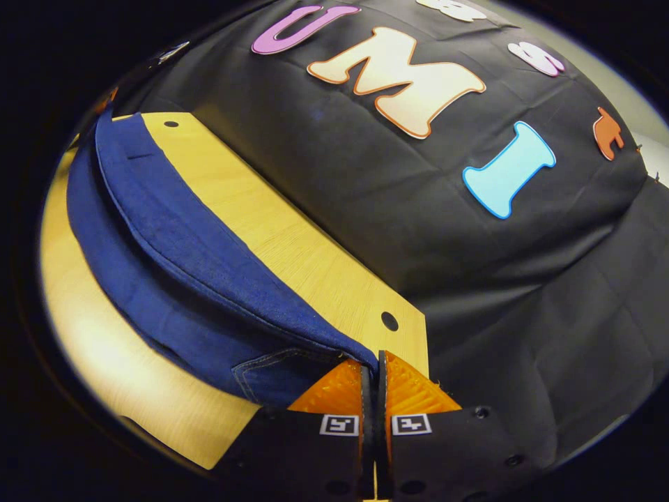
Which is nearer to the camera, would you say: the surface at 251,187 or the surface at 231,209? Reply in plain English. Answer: The surface at 231,209 is the nearer one.
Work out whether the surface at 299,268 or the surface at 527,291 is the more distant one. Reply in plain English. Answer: The surface at 527,291, it's more distant.
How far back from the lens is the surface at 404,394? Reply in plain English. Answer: Approximately 7.8 centimeters.
